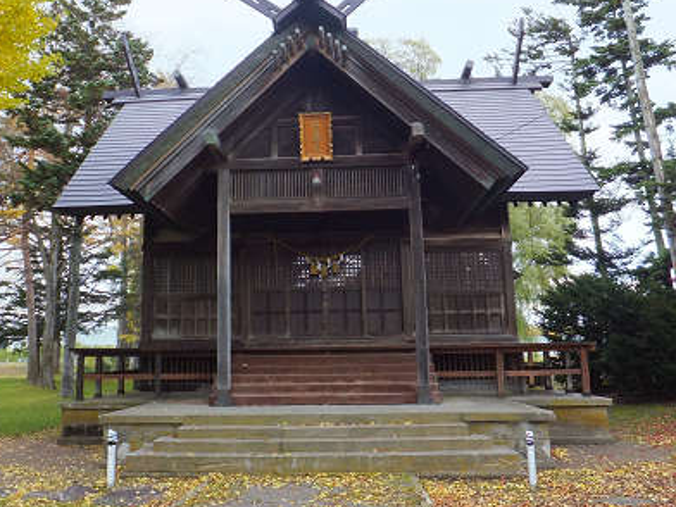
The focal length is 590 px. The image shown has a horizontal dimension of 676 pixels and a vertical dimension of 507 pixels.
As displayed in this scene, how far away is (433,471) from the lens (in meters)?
7.82

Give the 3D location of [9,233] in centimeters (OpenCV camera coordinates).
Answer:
(-1419, -88, 2484)

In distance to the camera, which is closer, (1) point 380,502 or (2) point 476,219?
(1) point 380,502

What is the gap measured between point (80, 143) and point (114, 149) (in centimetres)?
523

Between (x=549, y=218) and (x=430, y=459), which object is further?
(x=549, y=218)

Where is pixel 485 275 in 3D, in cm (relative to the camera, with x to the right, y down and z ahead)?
(318, 43, 1302)

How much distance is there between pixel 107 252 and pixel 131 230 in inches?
61.2

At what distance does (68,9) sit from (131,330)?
15566 millimetres

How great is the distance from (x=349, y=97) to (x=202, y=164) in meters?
3.12

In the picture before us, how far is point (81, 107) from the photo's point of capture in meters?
20.2

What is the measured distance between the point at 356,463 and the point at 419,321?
283 centimetres

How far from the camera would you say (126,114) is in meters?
16.5

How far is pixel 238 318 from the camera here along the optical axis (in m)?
12.8

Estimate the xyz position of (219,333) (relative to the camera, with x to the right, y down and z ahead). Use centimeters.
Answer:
(-199, 132, 991)

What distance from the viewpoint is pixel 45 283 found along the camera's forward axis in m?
26.1

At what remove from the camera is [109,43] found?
2296 cm

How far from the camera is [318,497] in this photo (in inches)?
265

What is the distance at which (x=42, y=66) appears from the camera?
8376 mm

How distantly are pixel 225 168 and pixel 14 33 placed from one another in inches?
155

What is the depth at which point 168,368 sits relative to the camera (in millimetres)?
13255

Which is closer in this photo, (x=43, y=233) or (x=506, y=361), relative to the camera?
(x=506, y=361)

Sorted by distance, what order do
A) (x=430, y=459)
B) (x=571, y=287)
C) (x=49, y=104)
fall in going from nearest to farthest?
(x=430, y=459), (x=571, y=287), (x=49, y=104)

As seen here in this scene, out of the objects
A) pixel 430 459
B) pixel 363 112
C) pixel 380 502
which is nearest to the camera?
pixel 380 502
